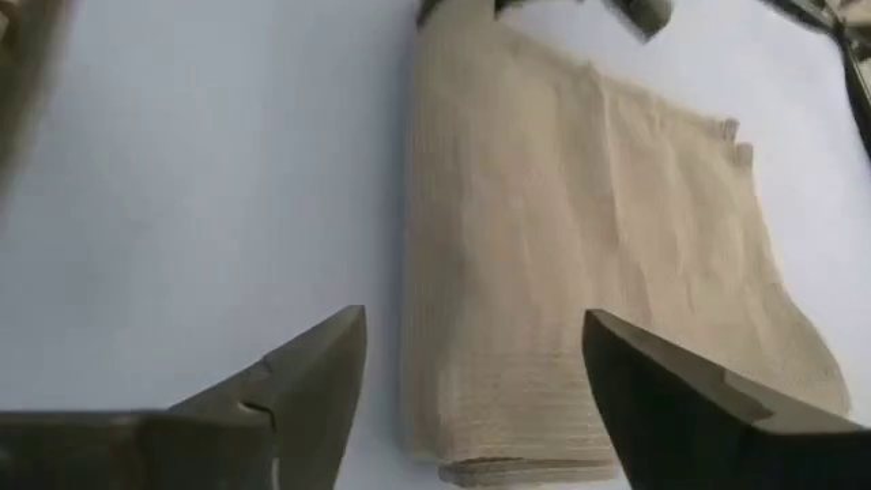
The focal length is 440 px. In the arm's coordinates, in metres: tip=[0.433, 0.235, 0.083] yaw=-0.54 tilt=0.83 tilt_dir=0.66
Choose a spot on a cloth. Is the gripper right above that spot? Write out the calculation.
Cloth: at (594, 203)
Going straight down, the gripper lands at: (382, 366)
Error right in the picture ≈ 0.120 m
Error up in the picture ≈ 0.098 m
Picture right, in the arm's axes = (cos(yaw), sin(yaw)) = (cos(-0.54), sin(-0.54)) = (0.858, -0.514)
Picture up, in the arm's axes = (-sin(yaw), cos(yaw)) = (0.514, 0.858)
Move = error right * picture right + error up * picture up = 0.120 * (0.858, -0.514) + 0.098 * (0.514, 0.858) = (0.153, 0.022) m
Target = tip + move = (0.433, 0.235) + (0.153, 0.022) = (0.586, 0.257) m
Distance to move = sqrt(0.153^2 + 0.022^2) = 0.155 m
Lined up (within 0.02 m)? 0.155 >= 0.02, so no
